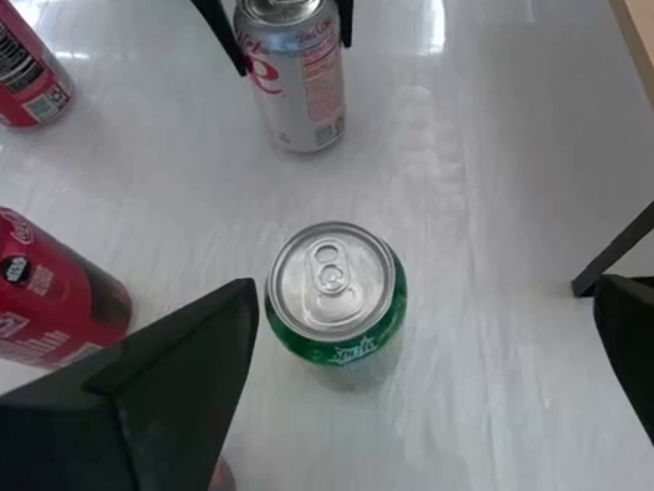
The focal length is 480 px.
Looking through the camera, the green can is about 8.0 inches away.
To fit around the green can, the fingers should spread 2.4 inches.
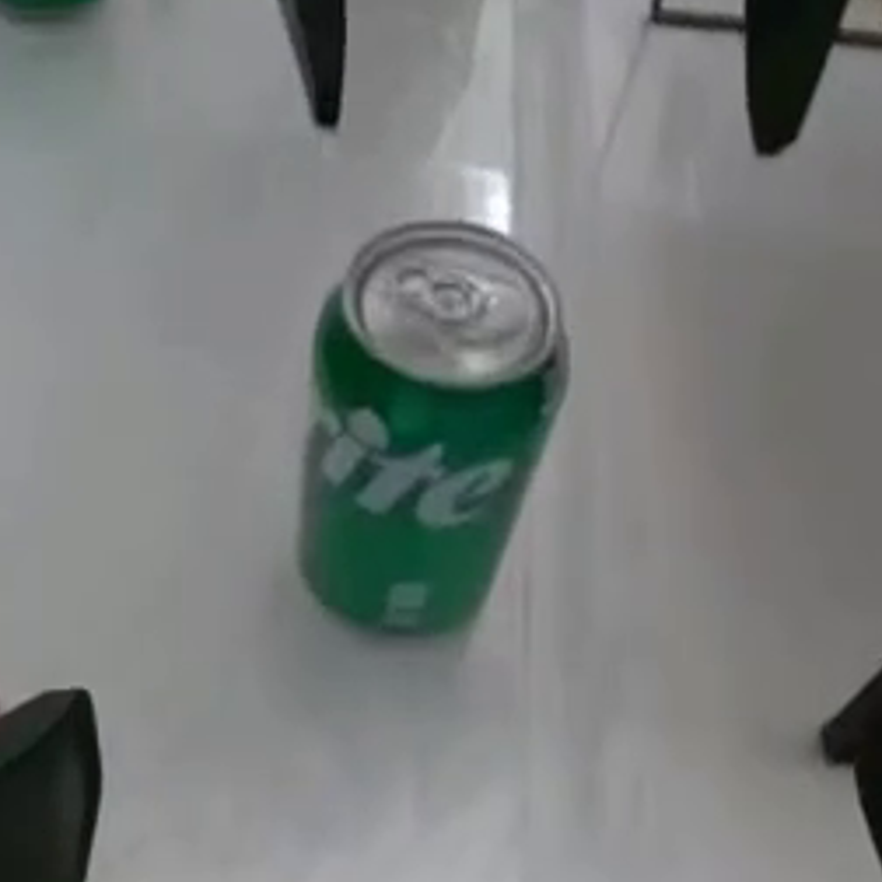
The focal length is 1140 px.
Looking through the camera, the green Sprite can is about 10.8 inches away.
To fit around the green Sprite can, the fingers should spread 2.4 inches.
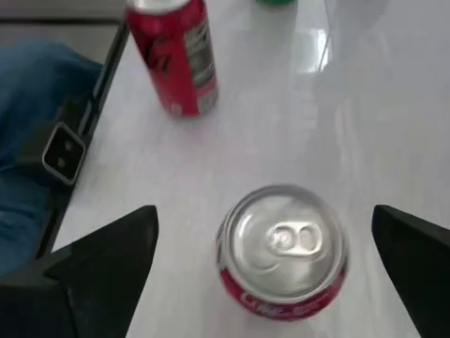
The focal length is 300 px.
Looking through the camera, the red-sided can is about 5.3 inches away.
To fit around the red-sided can, the fingers should spread 2.4 inches.
